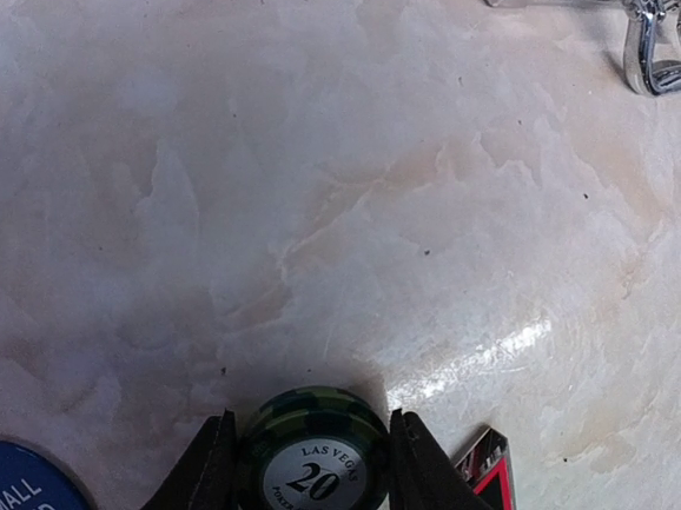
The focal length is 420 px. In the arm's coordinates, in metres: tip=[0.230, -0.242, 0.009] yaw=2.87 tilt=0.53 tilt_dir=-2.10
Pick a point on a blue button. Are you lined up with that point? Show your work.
Blue button: at (4, 475)
Spot straight below the gripper: (310, 433)
Error right in the image ~ -0.089 m
Error up in the image ~ -0.020 m
Image right, in the arm's axes = (cos(yaw), sin(yaw)) = (cos(2.87), sin(2.87)) = (-0.963, 0.268)
Image up, in the arm's axes = (-sin(yaw), cos(yaw)) = (-0.268, -0.963)
Move = error right * image right + error up * image up = -0.089 * (-0.963, 0.268) + (-0.020) * (-0.268, -0.963) = (0.091, -0.005) m
Target = tip + move = (0.230, -0.242) + (0.091, -0.005) = (0.321, -0.247) m
Length of the move = sqrt(0.091**2 + (-0.005)**2) = 0.091 m
Lined up (within 0.02 m)? 0.091 >= 0.02, so no
